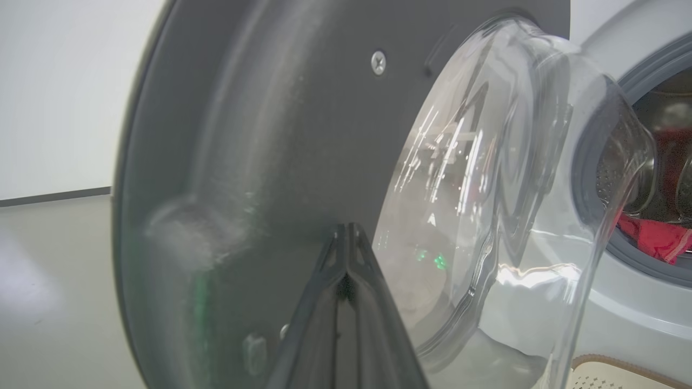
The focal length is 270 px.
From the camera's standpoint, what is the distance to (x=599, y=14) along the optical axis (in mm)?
274

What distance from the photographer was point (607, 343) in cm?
41.3

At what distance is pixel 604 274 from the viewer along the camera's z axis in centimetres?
39.4

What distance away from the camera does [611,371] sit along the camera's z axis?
400 millimetres

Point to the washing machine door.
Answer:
[259, 134]

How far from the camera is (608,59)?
11.65 inches

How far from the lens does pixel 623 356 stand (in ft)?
1.320
